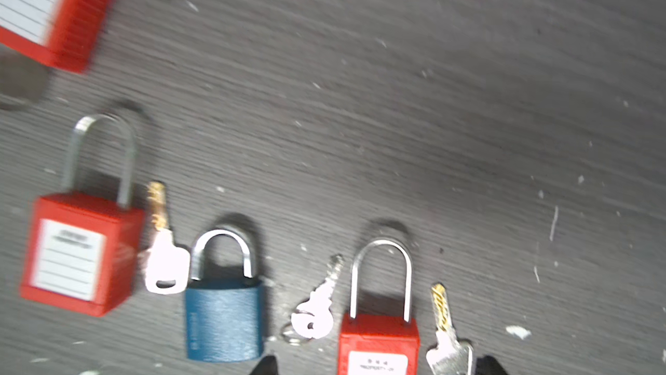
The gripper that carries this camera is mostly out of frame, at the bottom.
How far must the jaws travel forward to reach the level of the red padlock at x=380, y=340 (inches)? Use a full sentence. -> Looking down the gripper's axis, the fingertips are behind the red padlock at x=380, y=340 by 2.0 in.
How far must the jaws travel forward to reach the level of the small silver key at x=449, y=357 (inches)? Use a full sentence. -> Looking down the gripper's axis, the fingertips are behind the small silver key at x=449, y=357 by 2.4 in.
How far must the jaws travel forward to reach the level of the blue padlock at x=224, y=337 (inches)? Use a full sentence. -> Looking down the gripper's axis, the fingertips are behind the blue padlock at x=224, y=337 by 2.2 in.
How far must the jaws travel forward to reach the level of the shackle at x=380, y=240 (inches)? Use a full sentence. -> Looking down the gripper's axis, the fingertips are behind the shackle at x=380, y=240 by 3.3 in.
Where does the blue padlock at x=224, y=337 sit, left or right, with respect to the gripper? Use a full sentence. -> Relative to the end effector, the blue padlock at x=224, y=337 falls on the left.
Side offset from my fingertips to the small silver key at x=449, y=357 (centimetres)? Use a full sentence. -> The horizontal offset in the image from the tool tip to the small silver key at x=449, y=357 is 3.8 cm right.
